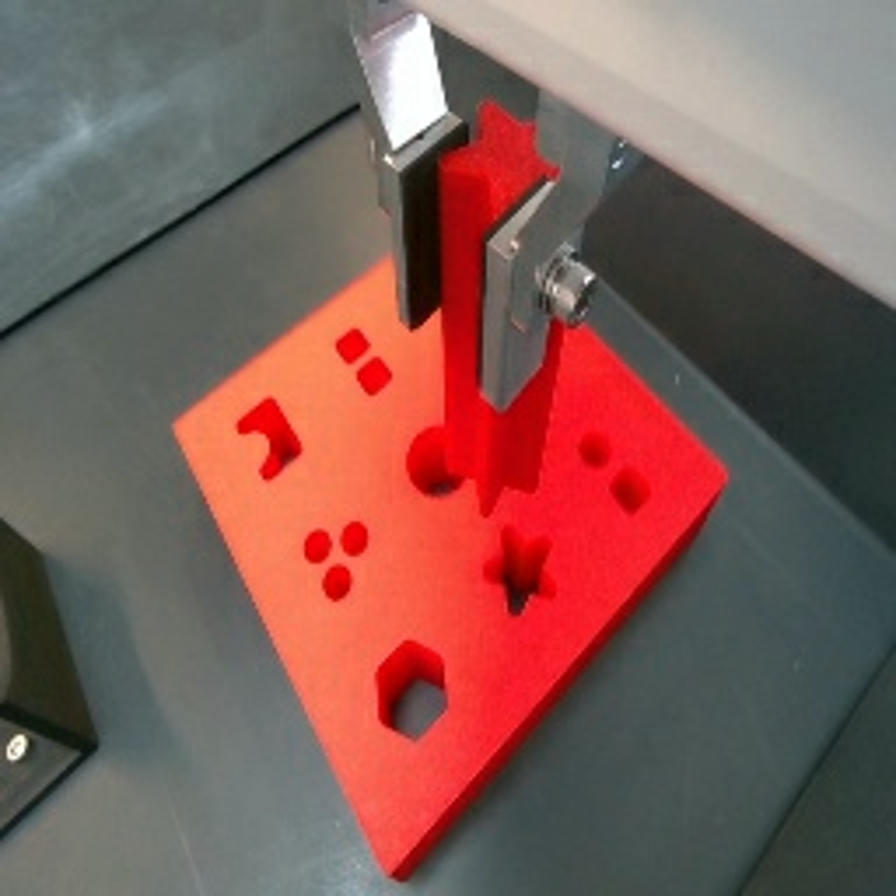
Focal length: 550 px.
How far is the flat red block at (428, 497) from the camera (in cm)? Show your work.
Physical span ≈ 23.0 cm
Endpoints: (283, 338), (579, 664)
Apparent span = √((579 - 283)² + (664 - 338)²) = 440 px
Depth = focal length × physical span / apparent span = 550 × 23.0 / 440 = 28.8 cm
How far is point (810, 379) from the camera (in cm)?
31.9
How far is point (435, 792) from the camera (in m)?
0.237
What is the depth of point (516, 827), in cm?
27.3
